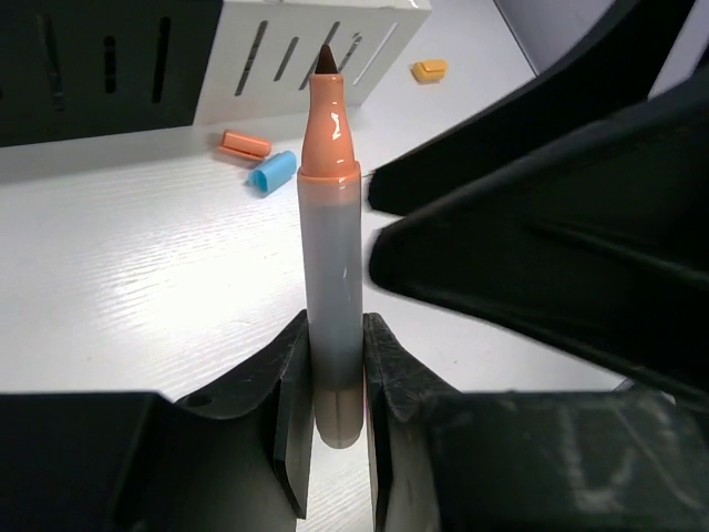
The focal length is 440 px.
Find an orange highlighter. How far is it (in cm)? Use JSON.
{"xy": [328, 174], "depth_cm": 8.9}
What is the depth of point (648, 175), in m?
0.077
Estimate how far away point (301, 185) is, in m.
0.093
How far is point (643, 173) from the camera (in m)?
0.077
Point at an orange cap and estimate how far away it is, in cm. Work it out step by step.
Pixel: (255, 149)
Edge pixels: (221, 139), (269, 153)
Size in pixels = sqrt((269 - 221)**2 + (153 - 139)**2) = 50 px
Actual size ~ 4.0 cm
Depth = focal length * actual size / size in pixels = 440 * 4.0 / 50 = 35.2 cm
